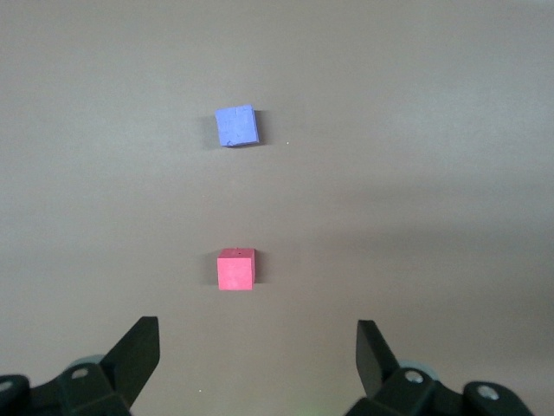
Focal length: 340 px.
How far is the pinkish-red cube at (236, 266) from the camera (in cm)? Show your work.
True size ≈ 7.7 cm
Opposite edges: (236, 248), (236, 290)
Size in pixels = 290 - 248 = 42 px
Depth = focal length * true size / size in pixels = 340 * 7.7 / 42 = 62.3 cm
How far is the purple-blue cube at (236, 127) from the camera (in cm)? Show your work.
True size ≈ 6.4 cm
Opposite edges: (233, 106), (240, 146)
Size in pixels = sqrt((240 - 233)^2 + (146 - 106)^2) = 41 px
Depth = focal length * true size / size in pixels = 340 * 6.4 / 41 = 53.1 cm
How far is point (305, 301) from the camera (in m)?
0.657
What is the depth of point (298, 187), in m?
0.620
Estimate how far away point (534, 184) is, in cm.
61.6
